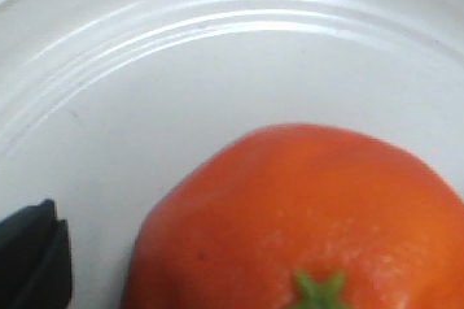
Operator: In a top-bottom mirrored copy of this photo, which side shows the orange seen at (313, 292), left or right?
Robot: right
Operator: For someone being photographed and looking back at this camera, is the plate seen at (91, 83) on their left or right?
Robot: right
